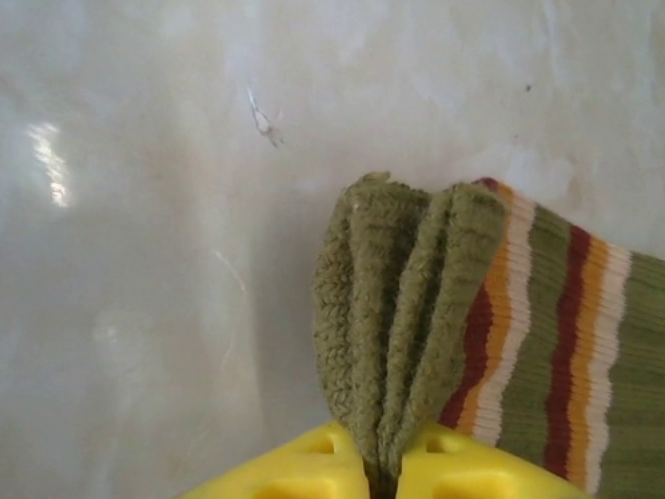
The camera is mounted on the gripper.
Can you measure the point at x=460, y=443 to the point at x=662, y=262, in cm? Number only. 11.4
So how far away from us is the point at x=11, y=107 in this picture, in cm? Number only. 9.2
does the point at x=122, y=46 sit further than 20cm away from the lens No.
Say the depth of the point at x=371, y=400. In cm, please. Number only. 8.1
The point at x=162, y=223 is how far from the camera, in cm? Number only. 10.3
